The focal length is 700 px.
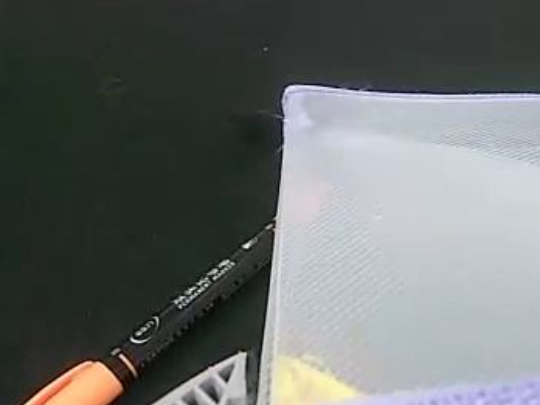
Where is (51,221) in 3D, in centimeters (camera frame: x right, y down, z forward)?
(-7.8, 0.7, 26.1)

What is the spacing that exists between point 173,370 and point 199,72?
14.3 centimetres

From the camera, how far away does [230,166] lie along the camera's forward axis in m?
0.276

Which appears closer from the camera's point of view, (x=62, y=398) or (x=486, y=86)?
(x=62, y=398)

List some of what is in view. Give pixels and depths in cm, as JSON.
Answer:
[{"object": "orange pen", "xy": [114, 377], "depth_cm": 21.0}]

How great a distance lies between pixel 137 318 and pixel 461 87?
0.169 meters

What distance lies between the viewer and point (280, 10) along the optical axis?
1.117ft

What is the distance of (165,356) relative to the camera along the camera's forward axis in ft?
0.733

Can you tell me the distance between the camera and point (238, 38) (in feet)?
1.075

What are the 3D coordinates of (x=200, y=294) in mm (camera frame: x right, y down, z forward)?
(-23, 30, 235)

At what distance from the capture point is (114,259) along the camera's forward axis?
249 mm

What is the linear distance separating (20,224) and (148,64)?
9.6 cm

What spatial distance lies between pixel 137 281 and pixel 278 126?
8.9 centimetres

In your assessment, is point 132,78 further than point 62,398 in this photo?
Yes

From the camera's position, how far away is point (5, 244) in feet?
0.834

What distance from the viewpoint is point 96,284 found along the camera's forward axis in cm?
24.2

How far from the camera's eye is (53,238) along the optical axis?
256 millimetres
